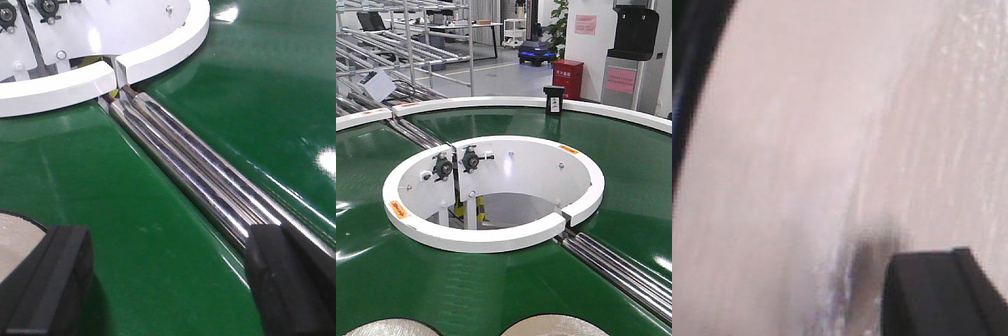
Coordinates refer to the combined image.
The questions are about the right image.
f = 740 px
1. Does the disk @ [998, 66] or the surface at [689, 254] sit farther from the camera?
The disk @ [998, 66], by depth.
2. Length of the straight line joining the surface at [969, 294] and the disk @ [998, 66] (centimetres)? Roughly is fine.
Around 6 centimetres.
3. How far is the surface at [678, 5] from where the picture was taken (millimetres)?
It's roughly 120 millimetres from the lens.
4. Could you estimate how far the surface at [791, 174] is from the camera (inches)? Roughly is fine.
It's about 5 inches away.
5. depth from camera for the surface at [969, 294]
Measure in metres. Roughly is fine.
Roughly 0.10 metres from the viewpoint.
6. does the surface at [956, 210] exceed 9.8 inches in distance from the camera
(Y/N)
N
